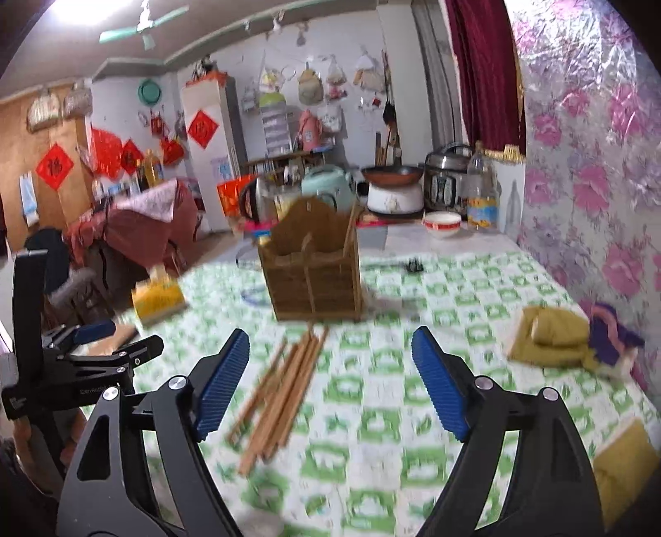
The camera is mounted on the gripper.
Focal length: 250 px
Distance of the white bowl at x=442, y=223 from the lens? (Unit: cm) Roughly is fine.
69

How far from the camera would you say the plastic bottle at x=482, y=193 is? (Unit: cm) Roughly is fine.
68

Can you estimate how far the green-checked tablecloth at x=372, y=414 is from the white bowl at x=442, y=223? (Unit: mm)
601

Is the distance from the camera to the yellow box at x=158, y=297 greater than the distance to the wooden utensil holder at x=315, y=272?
Yes.

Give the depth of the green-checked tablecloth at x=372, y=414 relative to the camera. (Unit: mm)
234

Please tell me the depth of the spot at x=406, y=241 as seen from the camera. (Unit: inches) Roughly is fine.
29

